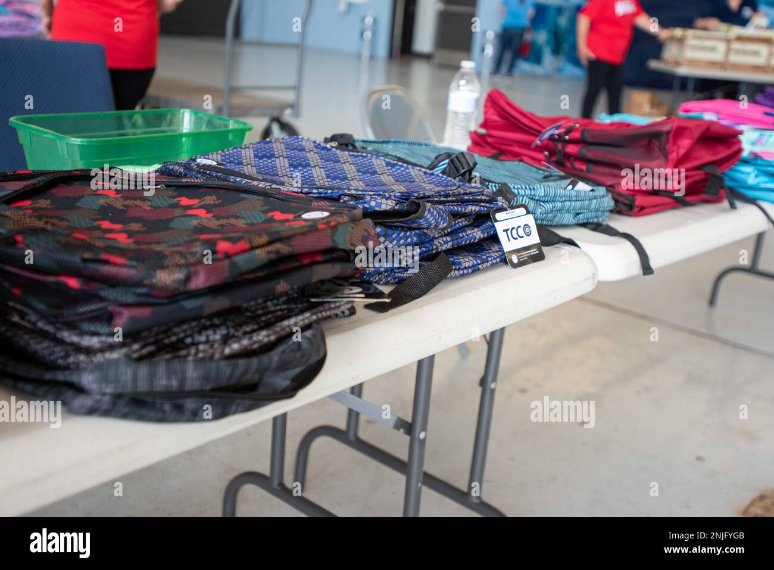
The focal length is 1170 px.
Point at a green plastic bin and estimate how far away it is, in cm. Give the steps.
Location: (122, 136)
Edges: (20, 141), (250, 129)
Size in the image = sqrt((250 - 20)^2 + (141 - 129)^2) = 230 px
Real size: about 34.9 cm
Depth = focal length * real size / size in the image = 1170 * 34.9 / 230 = 177.5 cm
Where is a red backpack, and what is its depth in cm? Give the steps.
Location: (617, 154)
Edges: (473, 133), (730, 165)
Size in the image = sqrt((730 - 473)^2 + (165 - 133)^2) = 259 px
Real size: about 42.6 cm
Depth = focal length * real size / size in the image = 1170 * 42.6 / 259 = 192.4 cm
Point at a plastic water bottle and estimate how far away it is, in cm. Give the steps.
Location: (462, 106)
Edges: (456, 147), (468, 61)
Size in the image = sqrt((468 - 456)^2 + (147 - 61)^2) = 87 px
Real size: about 17.5 cm
Depth = focal length * real size / size in the image = 1170 * 17.5 / 87 = 235.3 cm
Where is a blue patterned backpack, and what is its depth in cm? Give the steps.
Location: (381, 198)
Edges: (165, 164), (502, 251)
Size in the image = sqrt((502 - 165)^2 + (251 - 164)^2) = 348 px
Real size: about 46.0 cm
Depth = focal length * real size / size in the image = 1170 * 46.0 / 348 = 154.7 cm
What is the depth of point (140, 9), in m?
2.60
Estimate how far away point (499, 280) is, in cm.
154.6
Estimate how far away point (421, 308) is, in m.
1.46
